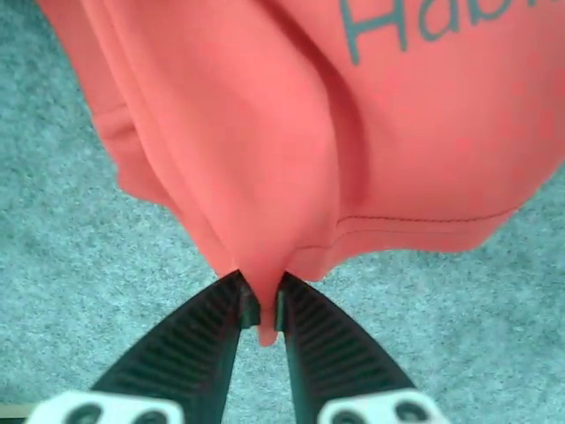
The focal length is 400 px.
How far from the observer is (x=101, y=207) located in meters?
0.165

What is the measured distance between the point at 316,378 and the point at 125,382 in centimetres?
3.9

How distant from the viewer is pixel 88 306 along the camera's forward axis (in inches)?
7.41

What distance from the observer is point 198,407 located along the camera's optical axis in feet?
0.253

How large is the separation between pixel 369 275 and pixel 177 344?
0.102m

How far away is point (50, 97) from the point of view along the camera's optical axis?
0.146 meters

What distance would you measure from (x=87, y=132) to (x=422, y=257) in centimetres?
14.4

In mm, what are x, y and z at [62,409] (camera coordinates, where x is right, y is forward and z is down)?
(-40, 69, 34)

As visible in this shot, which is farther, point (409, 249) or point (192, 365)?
point (409, 249)

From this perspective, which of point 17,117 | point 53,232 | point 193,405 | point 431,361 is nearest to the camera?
point 193,405

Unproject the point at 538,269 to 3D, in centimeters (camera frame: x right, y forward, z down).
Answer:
(10.7, 17.4, 2.5)

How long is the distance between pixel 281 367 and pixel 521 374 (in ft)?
0.396

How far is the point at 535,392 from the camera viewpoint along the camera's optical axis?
0.676 feet

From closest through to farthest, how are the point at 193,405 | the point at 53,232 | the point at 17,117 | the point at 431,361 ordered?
1. the point at 193,405
2. the point at 17,117
3. the point at 53,232
4. the point at 431,361

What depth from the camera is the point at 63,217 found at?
0.549 feet

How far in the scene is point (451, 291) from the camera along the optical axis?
17.9 cm

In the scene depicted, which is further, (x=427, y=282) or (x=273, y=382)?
(x=273, y=382)

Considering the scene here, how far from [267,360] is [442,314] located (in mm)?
88

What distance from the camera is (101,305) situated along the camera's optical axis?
18.8cm

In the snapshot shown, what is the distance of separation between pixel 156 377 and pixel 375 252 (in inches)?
4.30

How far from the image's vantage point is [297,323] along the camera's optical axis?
106mm

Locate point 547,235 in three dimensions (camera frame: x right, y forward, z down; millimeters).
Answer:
(107, 167, 10)
